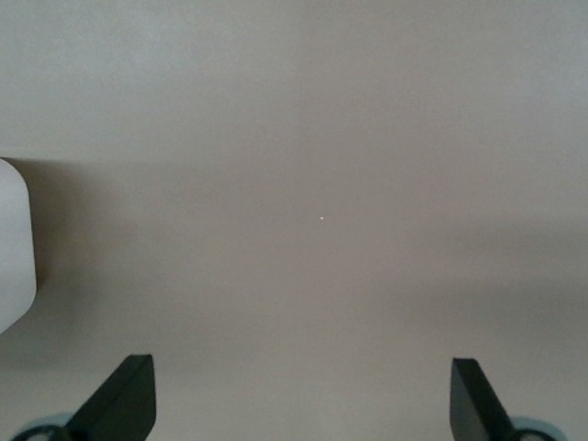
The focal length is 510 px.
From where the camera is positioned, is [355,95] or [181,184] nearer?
[355,95]

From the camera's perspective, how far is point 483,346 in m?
0.601

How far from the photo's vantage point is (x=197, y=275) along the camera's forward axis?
2.004 feet

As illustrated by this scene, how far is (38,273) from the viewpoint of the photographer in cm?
62.6

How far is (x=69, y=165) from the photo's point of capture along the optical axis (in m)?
0.595

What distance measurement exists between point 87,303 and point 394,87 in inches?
17.36

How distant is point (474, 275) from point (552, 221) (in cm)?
11.0

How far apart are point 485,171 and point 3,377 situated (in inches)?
24.88

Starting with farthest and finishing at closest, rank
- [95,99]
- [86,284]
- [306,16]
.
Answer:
[86,284]
[95,99]
[306,16]

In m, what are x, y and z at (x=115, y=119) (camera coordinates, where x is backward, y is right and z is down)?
(-0.579, -0.200, -0.115)

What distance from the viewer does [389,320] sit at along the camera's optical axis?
60.3 centimetres

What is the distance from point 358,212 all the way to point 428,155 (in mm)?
103

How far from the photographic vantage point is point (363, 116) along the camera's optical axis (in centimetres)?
55.5

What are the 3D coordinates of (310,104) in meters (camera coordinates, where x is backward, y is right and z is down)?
(-0.557, 0.019, -0.129)

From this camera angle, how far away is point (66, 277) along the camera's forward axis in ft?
2.050

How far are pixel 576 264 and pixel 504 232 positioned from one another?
9.8cm

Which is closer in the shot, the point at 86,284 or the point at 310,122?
the point at 310,122

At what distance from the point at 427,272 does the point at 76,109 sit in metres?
0.442

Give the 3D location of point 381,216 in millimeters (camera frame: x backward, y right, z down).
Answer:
(-577, 102, -5)

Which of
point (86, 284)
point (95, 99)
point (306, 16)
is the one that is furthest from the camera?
point (86, 284)

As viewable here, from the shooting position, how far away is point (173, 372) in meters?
0.640

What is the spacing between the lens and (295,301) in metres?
0.608
